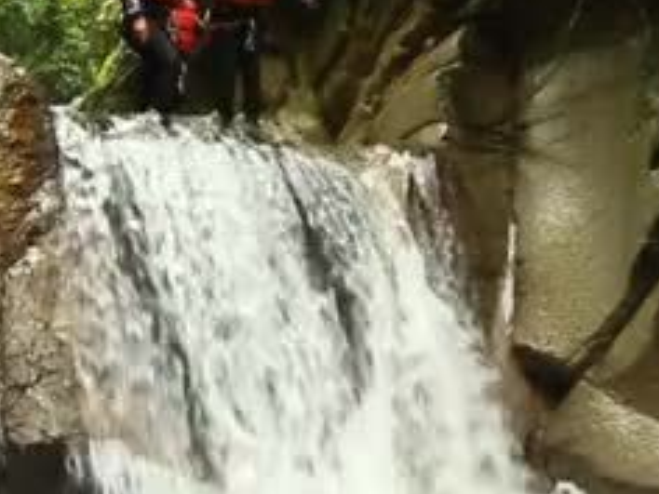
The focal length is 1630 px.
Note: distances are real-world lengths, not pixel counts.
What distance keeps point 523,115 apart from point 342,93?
1.85 meters

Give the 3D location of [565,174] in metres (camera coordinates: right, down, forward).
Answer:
(1.39, -0.43, 9.51)

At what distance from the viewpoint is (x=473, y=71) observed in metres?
10.0

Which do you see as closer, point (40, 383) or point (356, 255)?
point (40, 383)

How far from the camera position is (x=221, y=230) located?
9.25 m

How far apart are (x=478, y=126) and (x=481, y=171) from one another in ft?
0.95

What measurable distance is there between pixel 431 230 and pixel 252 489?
7.16 ft

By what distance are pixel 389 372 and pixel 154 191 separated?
66.4 inches

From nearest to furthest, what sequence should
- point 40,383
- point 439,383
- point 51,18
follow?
point 40,383, point 439,383, point 51,18

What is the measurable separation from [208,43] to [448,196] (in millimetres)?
2989

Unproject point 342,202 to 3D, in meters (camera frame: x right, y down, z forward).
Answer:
(0.08, -0.27, 9.69)

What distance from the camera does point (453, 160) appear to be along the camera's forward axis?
392 inches

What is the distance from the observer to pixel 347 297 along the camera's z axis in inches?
373

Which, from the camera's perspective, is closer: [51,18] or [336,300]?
[336,300]

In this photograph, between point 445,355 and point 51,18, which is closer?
point 445,355

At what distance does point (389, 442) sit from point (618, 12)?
287 centimetres

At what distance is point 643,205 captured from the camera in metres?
8.99

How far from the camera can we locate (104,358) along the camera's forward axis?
8384 mm

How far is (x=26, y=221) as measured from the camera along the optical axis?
8.48 meters

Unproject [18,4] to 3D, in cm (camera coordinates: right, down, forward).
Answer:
(-332, -260, 1770)

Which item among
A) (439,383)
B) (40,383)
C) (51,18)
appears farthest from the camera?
(51,18)

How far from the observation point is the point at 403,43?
10.7 meters

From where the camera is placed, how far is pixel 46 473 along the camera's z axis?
769 cm
